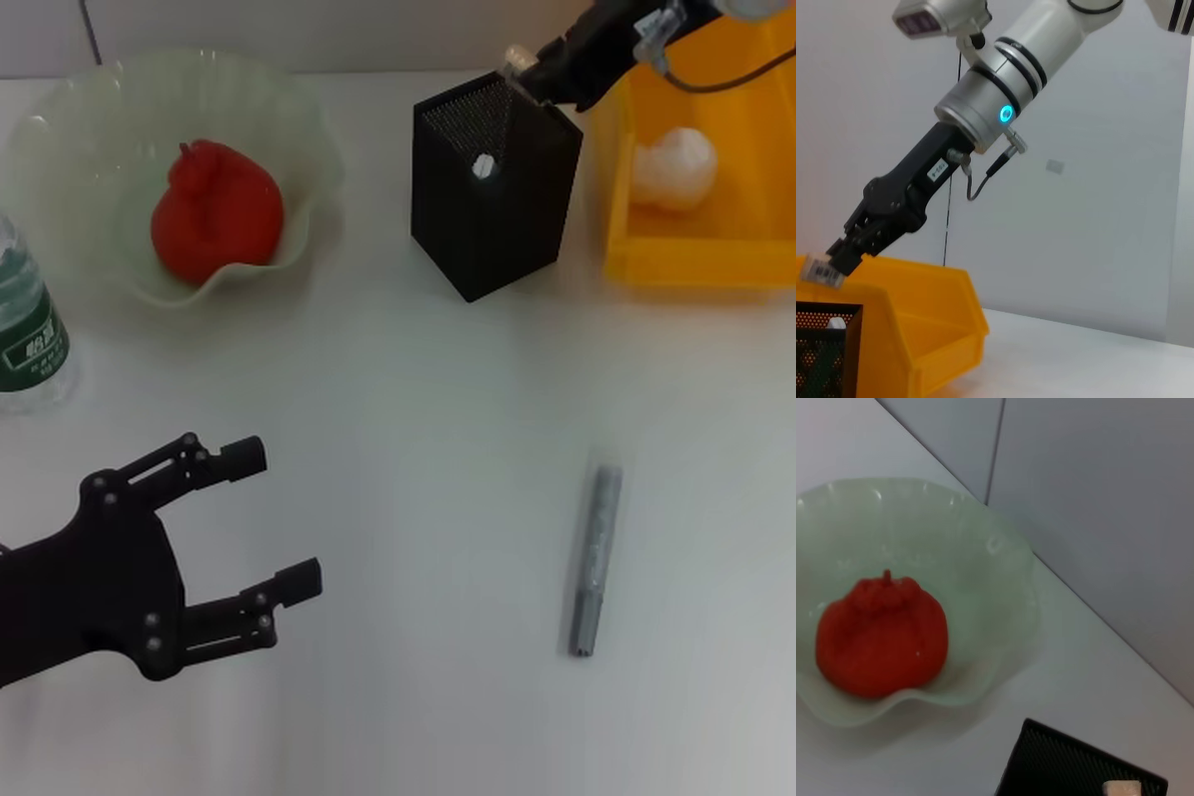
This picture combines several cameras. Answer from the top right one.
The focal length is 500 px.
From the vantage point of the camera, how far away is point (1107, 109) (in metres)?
0.844

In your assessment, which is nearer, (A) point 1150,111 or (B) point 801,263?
(B) point 801,263

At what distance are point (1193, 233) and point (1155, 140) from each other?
1.744m

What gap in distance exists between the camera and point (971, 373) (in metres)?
0.588

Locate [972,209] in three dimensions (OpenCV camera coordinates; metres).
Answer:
(-0.042, 0.019, 0.927)

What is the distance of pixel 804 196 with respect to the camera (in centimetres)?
61.6

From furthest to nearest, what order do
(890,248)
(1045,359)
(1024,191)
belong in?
(1024,191) > (890,248) > (1045,359)

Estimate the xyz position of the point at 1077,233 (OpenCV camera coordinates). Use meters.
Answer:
(0.141, 0.059, 0.862)

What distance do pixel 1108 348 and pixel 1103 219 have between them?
0.217 meters

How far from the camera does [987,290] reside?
0.918 m

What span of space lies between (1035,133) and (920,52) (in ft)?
0.770

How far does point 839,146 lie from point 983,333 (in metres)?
0.311

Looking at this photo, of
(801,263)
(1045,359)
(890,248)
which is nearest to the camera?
(801,263)

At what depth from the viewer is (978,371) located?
59.6cm

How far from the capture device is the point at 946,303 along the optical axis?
22.23 inches

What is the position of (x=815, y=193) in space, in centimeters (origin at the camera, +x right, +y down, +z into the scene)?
(-22.2, -0.8, 63.2)

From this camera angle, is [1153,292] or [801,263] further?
[1153,292]

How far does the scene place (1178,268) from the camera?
7.956 feet

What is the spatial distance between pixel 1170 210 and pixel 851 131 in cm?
50.5

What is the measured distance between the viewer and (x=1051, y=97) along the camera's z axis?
87.5 centimetres

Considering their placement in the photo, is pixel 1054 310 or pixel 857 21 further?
pixel 1054 310

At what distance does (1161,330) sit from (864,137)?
1.806 feet

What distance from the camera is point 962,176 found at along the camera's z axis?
0.934 meters
